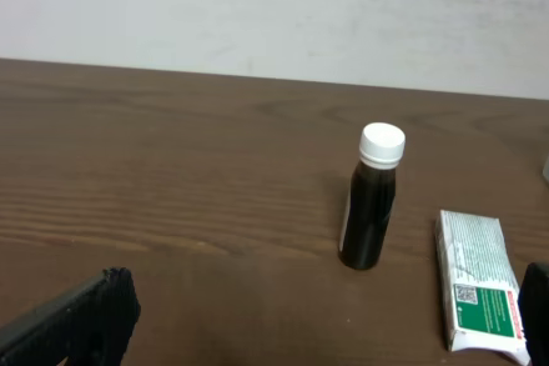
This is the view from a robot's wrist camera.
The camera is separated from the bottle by 28.1 centimetres.
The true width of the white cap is 2.7 centimetres.
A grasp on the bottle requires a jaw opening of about 3.2 centimetres.
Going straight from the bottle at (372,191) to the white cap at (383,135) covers 4.0 centimetres.
